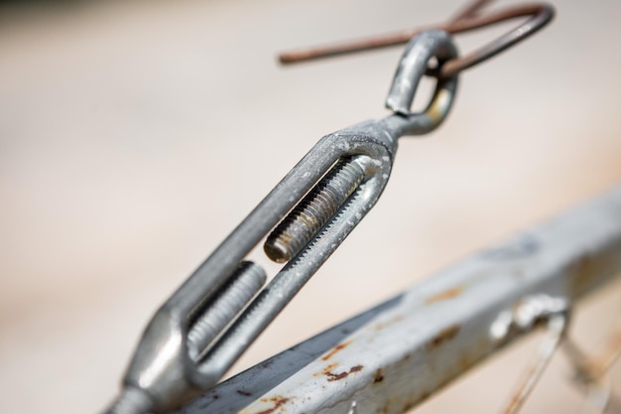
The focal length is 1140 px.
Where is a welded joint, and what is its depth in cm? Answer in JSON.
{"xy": [529, 316], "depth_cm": 35.9}
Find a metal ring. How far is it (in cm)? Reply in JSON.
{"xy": [414, 76], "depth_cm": 31.1}
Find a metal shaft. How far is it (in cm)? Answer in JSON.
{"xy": [313, 210], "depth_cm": 27.0}
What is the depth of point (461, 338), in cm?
33.6
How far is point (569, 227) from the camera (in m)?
0.390
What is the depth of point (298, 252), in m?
0.269
